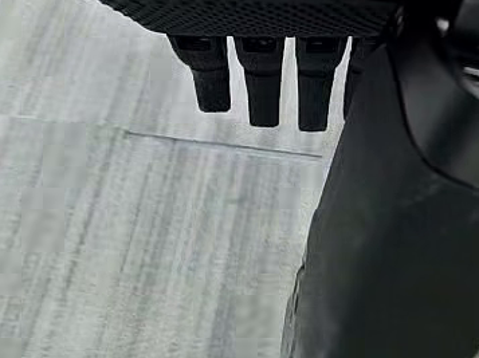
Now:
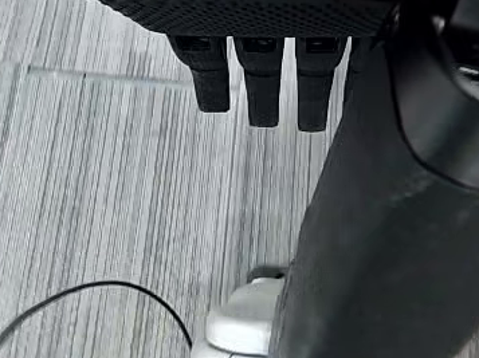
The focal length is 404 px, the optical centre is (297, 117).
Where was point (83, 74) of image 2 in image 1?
[174, 140]
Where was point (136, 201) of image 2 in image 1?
[209, 274]
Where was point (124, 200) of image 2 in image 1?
[197, 270]
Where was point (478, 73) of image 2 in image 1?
on the gripper
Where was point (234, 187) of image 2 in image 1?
hidden
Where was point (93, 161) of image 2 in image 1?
[172, 227]
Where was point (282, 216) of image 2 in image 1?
hidden
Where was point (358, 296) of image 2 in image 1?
on the gripper
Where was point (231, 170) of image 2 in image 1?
hidden
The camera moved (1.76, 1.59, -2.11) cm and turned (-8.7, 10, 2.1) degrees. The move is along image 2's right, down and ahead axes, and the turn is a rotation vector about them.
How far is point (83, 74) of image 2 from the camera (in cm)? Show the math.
Same point in image 1: (174, 140)
Lens distortion: small
With the camera's turn undone = (174, 140) rotated by (8.7, -10, -2.1) degrees = (91, 84)
Parallax in y = 84 - 74 = 10 px
Pixels from centre = 84 - 117 = -33 px
Depth = (focal length * move down - pixels from centre * move ahead) / parallax = (404 * 1.59 - (-33) * (-2.11)) / 10 = (642.36 - 69.63) / 10 = 572.73 / 10 = 57.3 cm
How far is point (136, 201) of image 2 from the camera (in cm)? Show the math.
Same point in image 1: (209, 274)
Lens distortion: small
With the camera's turn undone = (209, 274) rotated by (8.7, -10, -2.1) degrees = (142, 217)
Parallax in y = 217 - 201 = 16 px
Pixels from centre = 217 - 117 = 100 px
Depth = (focal length * move down - pixels from centre * move ahead) / parallax = (404 * 1.59 - 100 * (-2.11)) / 16 = (642.36 - (-211)) / 16 = 853.36 / 16 = 53.3 cm
